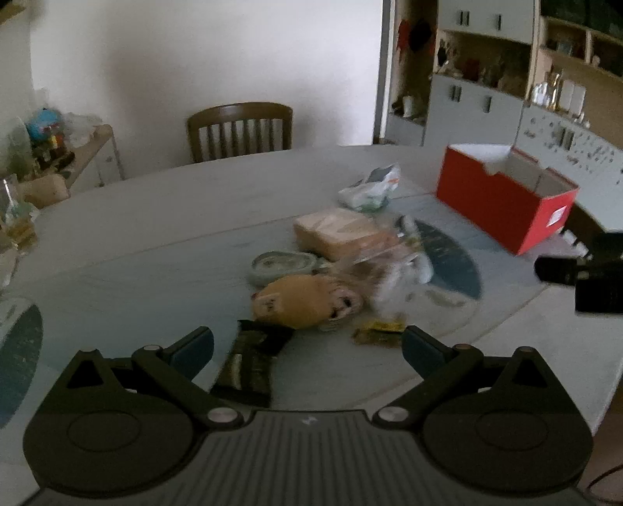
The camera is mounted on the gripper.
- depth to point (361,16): 101.8 centimetres
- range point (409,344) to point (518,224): 37.9 centimetres
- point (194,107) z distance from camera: 105.2 centimetres
